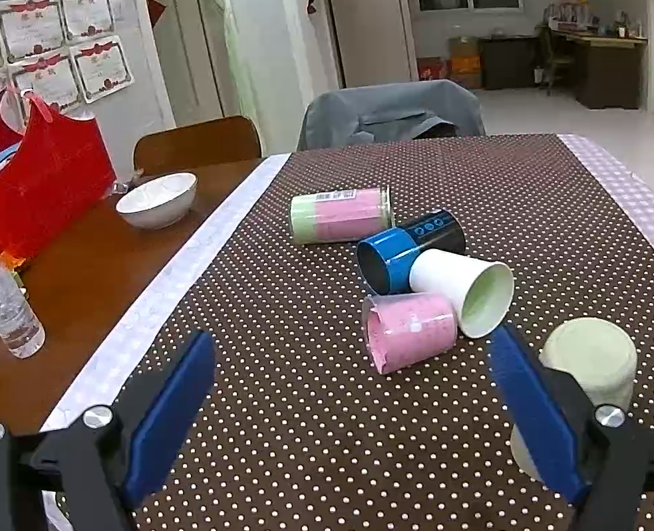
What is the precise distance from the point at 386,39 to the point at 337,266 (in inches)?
141.78

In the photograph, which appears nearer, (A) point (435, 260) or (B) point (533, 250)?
(A) point (435, 260)

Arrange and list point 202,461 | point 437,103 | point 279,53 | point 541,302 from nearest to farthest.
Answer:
1. point 202,461
2. point 541,302
3. point 437,103
4. point 279,53

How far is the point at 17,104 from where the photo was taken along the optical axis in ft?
2.67

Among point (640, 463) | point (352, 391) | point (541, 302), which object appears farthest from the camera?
point (541, 302)

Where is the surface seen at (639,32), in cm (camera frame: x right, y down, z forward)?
(298.8, -215.8, 258.9)

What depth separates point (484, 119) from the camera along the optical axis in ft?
10.38

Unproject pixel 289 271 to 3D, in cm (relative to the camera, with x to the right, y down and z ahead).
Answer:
(-4.8, 0.8, 51.7)

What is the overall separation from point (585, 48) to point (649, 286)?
3.79 m

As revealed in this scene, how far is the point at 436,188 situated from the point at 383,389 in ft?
1.32

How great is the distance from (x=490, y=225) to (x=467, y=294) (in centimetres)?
22.0

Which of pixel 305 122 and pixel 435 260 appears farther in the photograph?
pixel 305 122

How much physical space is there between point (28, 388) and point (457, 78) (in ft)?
16.03

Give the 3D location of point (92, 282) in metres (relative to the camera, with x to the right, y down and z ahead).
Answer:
(-0.380, 0.035, 0.586)

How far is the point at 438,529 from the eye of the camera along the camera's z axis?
22.4 centimetres

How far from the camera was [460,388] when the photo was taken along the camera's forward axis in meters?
0.32

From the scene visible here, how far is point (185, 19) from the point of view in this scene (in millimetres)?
2022

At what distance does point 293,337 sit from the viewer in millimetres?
412

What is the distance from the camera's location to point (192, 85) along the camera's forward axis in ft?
7.36

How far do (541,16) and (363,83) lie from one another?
8.303 feet

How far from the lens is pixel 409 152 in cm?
78.9

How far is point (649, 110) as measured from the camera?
2790mm

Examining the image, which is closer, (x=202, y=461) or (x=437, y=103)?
(x=202, y=461)
